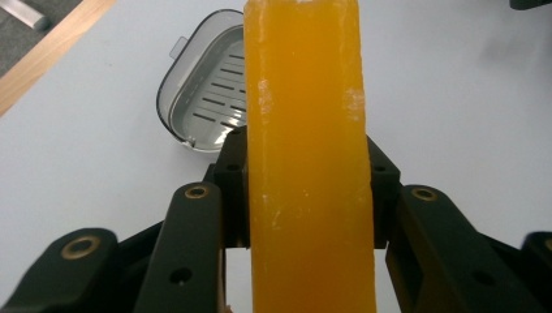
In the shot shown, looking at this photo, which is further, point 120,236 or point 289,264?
point 120,236

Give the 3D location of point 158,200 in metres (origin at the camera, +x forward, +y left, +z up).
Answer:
(0.254, 0.106, -0.039)

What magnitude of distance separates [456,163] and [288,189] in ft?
0.779

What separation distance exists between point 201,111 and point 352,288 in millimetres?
191

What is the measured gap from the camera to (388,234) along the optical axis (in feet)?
0.275

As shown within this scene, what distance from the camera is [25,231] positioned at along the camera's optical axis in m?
0.249

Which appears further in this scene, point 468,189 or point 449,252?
point 468,189

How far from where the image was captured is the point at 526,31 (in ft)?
0.953

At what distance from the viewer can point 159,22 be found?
315 millimetres

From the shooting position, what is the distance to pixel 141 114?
28.1 cm

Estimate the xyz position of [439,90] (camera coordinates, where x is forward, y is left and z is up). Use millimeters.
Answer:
(274, -159, 64)

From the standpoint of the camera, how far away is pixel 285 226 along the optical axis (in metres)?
0.075

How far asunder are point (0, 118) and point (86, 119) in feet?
0.293

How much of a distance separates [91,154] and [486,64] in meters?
0.398

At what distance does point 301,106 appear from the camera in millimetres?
77

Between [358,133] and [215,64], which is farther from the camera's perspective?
[215,64]

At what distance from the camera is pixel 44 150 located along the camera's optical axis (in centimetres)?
27.2

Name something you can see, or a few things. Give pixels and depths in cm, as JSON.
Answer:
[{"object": "translucent orange rectangular soap bar", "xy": [306, 157], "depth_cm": 7.6}]
